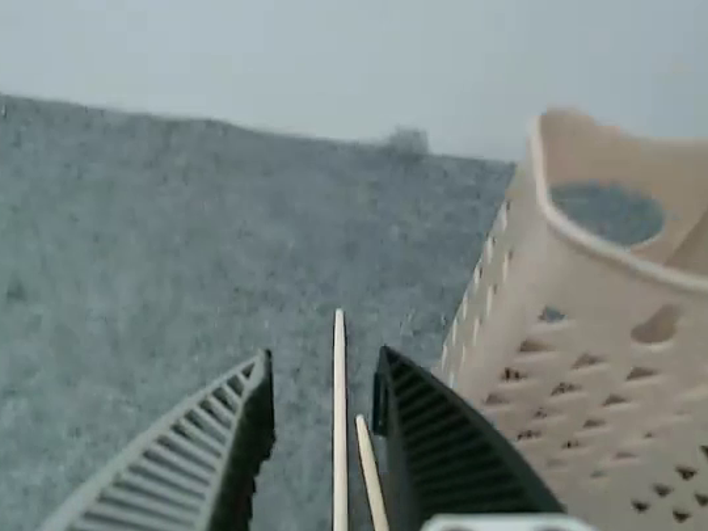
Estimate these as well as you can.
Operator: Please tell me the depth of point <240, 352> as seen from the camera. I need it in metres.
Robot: Roughly 0.266 metres.
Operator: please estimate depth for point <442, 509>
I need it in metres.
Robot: Roughly 0.082 metres.
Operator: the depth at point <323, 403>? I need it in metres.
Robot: Roughly 0.256 metres.
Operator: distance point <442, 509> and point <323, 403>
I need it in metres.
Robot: Roughly 0.178 metres.
